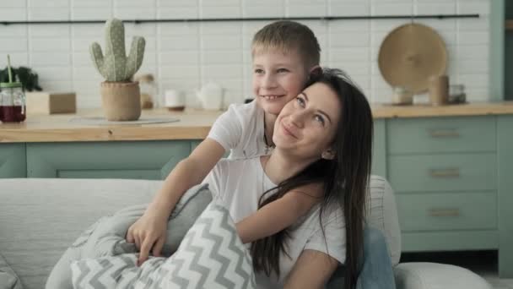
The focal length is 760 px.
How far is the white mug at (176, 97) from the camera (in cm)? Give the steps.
Endpoints: (164, 99), (185, 99)
True size ≈ 10.7 cm
Size in the image = 185 - 164 = 21 px
Distance from the camera = focal length · true size / size in the image = 760 · 10.7 / 21 = 387.2 cm
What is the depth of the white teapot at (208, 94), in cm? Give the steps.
Endpoints: (195, 93), (224, 93)
True size ≈ 14.7 cm
Size in the image = 224 - 195 = 29 px
Distance from the camera = focal length · true size / size in the image = 760 · 14.7 / 29 = 385.2 cm
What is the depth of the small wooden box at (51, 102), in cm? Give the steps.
Endpoints: (25, 102), (76, 102)
True size ≈ 25.2 cm
Size in the image = 76 - 25 = 51 px
Distance from the camera = focal length · true size / size in the image = 760 · 25.2 / 51 = 375.5 cm
